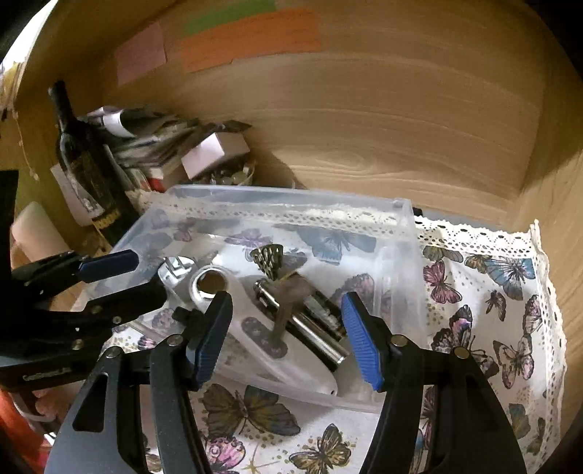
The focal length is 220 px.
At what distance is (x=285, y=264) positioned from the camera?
232mm

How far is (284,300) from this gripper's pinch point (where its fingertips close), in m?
0.055

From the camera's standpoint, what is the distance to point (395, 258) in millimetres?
218

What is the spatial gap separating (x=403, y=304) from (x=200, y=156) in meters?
0.289

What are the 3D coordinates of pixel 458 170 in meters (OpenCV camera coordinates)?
(0.236, -0.098, 0.229)

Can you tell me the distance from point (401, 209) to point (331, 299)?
10.1 centimetres

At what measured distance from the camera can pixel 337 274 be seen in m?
0.216

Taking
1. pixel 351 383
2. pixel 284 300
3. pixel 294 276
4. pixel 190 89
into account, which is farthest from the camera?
pixel 190 89

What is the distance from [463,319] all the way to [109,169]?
467mm

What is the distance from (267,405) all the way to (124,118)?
0.362 meters

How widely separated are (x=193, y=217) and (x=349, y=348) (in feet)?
0.806

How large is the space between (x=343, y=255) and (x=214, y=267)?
0.429 ft

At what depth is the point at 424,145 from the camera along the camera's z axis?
230 mm

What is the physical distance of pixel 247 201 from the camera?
0.239 metres

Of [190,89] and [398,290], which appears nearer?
[398,290]

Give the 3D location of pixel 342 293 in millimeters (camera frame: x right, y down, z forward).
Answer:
(52, 47, 199)

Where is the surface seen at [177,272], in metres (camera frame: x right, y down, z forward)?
(-0.102, 0.029, 0.195)

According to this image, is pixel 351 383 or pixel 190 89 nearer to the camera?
pixel 351 383

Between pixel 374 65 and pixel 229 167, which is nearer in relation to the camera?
pixel 374 65

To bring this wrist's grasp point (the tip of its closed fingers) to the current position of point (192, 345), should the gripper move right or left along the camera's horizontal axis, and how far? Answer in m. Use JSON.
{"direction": "left", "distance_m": 0.036}

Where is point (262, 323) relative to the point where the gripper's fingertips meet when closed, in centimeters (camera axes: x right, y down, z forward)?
(-1.9, 2.6, 3.6)

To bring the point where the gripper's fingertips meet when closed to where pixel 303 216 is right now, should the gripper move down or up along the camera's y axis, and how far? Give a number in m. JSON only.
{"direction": "up", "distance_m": 0.068}

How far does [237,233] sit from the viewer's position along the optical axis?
273 mm

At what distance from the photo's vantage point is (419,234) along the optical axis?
0.760ft

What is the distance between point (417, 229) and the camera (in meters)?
0.233

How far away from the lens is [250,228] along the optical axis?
0.909 ft

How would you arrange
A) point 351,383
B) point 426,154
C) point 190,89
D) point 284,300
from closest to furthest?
point 351,383, point 284,300, point 426,154, point 190,89
